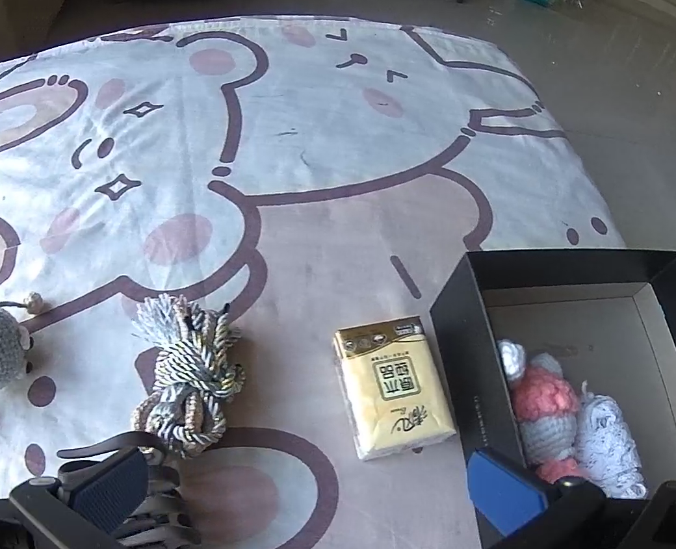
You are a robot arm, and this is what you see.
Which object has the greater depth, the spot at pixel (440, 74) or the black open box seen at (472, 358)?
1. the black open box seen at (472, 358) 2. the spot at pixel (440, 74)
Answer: 2.
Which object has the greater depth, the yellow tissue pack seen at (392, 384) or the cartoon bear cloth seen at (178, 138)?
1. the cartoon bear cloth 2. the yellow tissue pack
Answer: 1.
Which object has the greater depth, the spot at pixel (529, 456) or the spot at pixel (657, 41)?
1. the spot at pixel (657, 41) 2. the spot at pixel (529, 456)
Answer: 1.
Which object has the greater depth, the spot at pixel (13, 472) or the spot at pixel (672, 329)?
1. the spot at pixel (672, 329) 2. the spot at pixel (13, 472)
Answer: 1.
